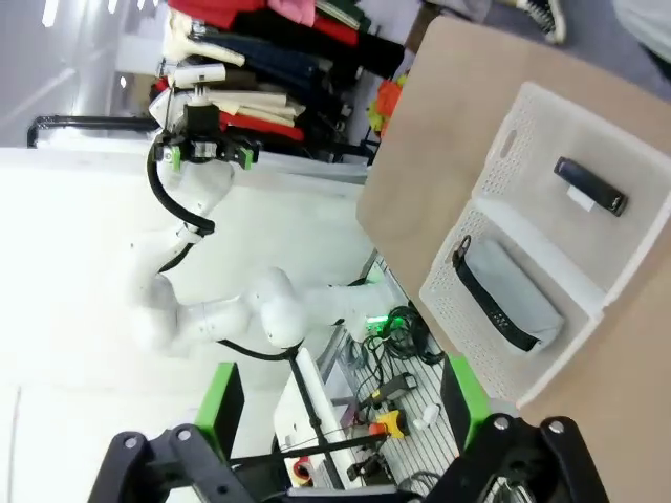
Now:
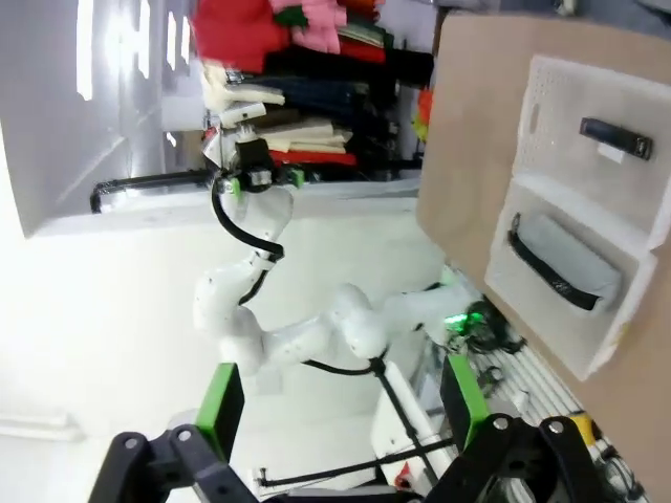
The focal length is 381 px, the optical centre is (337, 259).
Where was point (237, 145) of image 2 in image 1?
[186, 107]
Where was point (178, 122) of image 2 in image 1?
[132, 63]
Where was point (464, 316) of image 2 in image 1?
[387, 319]
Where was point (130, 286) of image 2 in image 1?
[52, 230]
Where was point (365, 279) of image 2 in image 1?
[290, 257]
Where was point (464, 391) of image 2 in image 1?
on the gripper
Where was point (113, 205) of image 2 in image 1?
[50, 142]
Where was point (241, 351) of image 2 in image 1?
[154, 324]
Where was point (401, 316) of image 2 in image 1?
[323, 309]
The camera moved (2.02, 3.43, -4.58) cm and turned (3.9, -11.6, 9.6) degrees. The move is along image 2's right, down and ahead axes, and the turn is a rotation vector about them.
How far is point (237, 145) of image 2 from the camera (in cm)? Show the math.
In image 1: (186, 107)
Lens distortion: too large to triangulate
Depth ≈ 61.9 cm
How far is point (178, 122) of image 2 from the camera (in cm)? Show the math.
In image 1: (132, 63)
Lens distortion: too large to triangulate
Depth ≈ 525.0 cm
